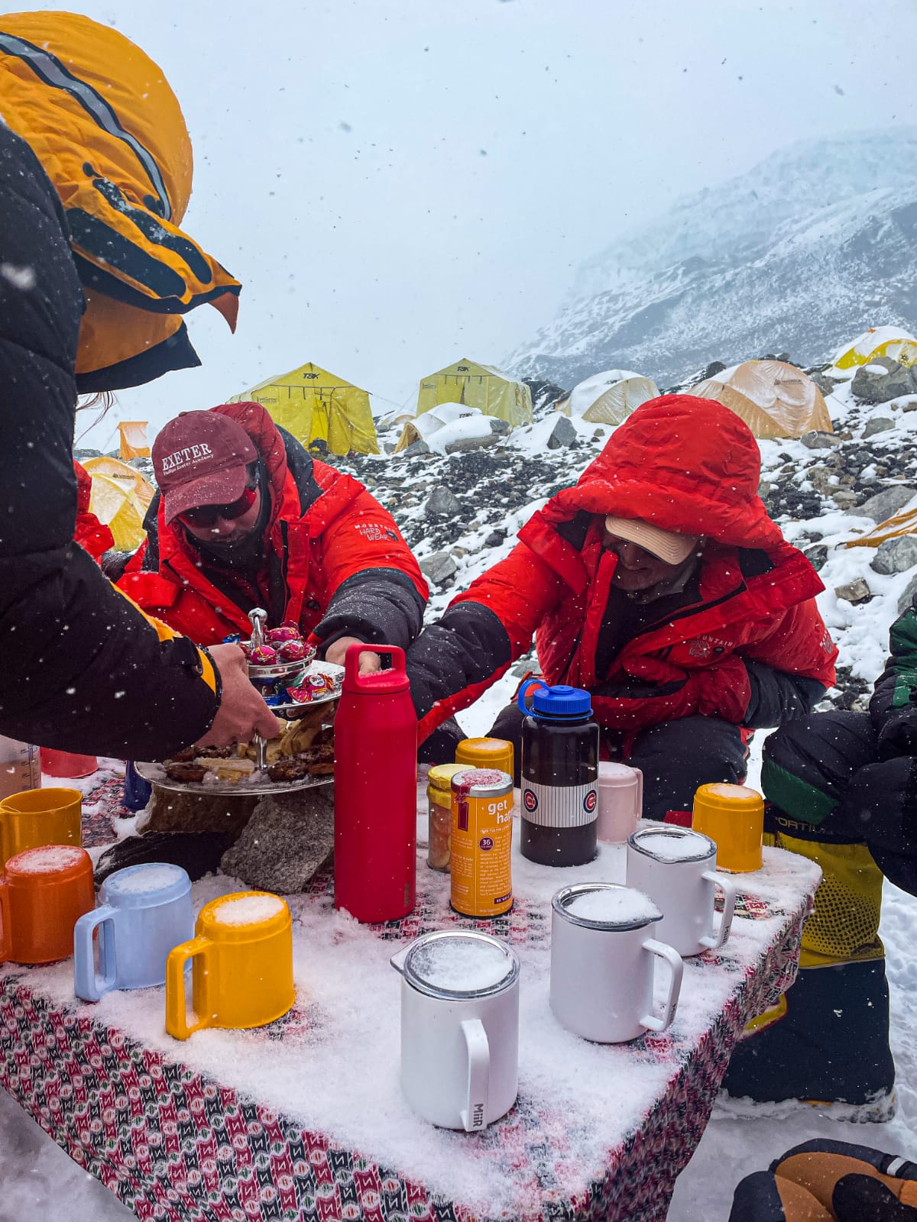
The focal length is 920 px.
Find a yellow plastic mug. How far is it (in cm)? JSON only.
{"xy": [234, 965], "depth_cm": 76.9}
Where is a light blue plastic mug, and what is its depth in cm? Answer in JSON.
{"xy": [132, 929], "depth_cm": 82.5}
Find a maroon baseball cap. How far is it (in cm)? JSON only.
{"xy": [201, 461], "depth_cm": 161.6}
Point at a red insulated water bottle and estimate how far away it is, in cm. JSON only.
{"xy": [376, 791], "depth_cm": 91.9}
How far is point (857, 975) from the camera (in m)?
1.387
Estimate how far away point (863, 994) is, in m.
1.373
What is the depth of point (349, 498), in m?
1.860
